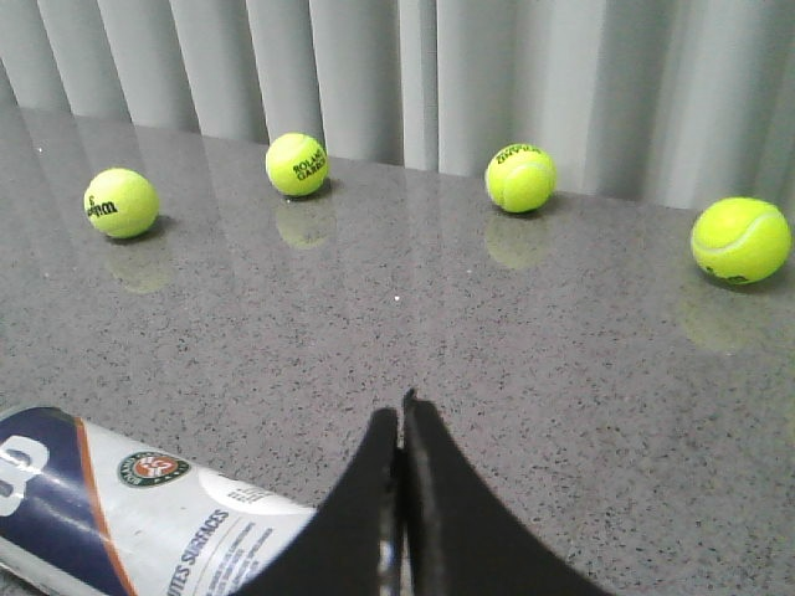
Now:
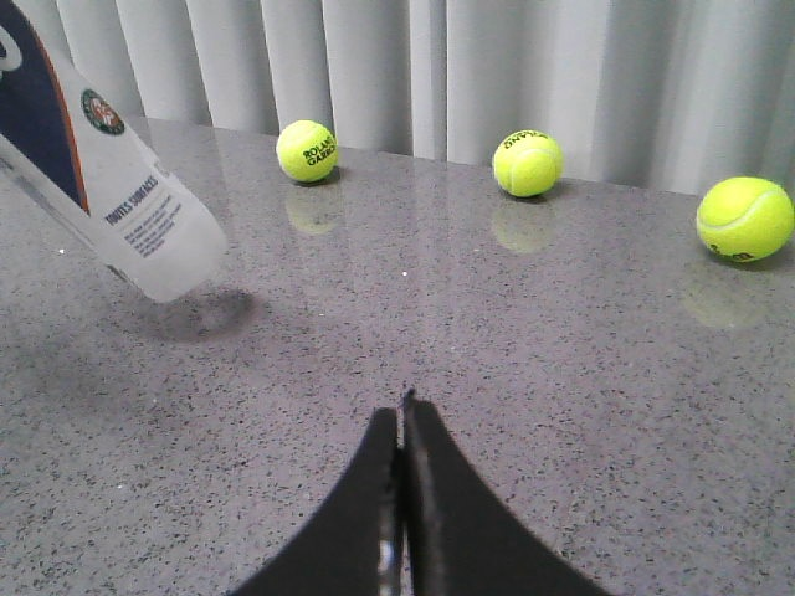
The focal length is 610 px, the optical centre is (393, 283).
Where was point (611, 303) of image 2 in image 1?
[606, 330]
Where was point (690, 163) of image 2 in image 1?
[684, 176]
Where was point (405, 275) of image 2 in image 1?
[397, 299]
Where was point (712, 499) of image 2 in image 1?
[709, 548]
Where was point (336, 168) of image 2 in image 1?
[326, 180]
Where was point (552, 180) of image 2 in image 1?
[545, 196]
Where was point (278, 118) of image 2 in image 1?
[268, 128]
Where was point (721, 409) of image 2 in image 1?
[717, 446]
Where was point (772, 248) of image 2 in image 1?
[767, 272]
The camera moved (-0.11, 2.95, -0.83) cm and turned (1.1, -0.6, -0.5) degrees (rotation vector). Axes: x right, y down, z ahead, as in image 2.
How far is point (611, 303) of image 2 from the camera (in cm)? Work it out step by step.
Match in image 1: (606, 330)
Lens distortion: small
Corrected for the turn = (606, 330) rotated by (-1.1, 0.6, 0.5) degrees = (613, 344)
Disparity in y = 344 - 303 = 41 px
Pixels from centre = 344 - 283 = 61 px
Depth = (focal length * move down - pixels from centre * move ahead) / disparity = (610 * 2.95 - 61 * (-0.83)) / 41 = (1799.5 - (-50.63)) / 41 = 1850.13 / 41 = 45.1 cm
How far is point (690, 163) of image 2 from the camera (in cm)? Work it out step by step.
Match in image 1: (684, 176)
Lens distortion: small
Corrected for the turn = (684, 176) rotated by (-1.1, 0.6, 0.5) degrees = (692, 190)
Disparity in y = 190 - 163 = 27 px
Pixels from centre = 190 - 283 = -93 px
Depth = (focal length * move down - pixels from centre * move ahead) / disparity = (610 * 2.95 - (-93) * (-0.83)) / 27 = (1799.5 - 77.19) / 27 = 1722.31 / 27 = 63.8 cm
